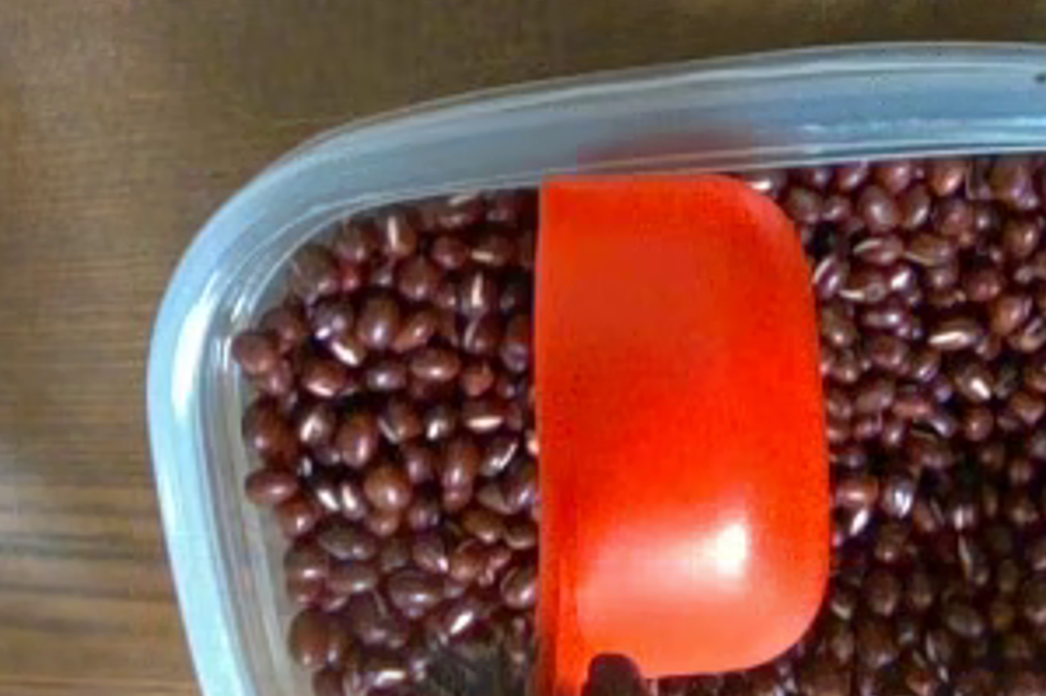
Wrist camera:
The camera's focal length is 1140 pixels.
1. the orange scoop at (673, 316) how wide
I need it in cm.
2.9 centimeters
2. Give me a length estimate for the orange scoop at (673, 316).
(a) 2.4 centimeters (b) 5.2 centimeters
b
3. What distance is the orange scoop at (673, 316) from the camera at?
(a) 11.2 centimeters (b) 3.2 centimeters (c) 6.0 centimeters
a
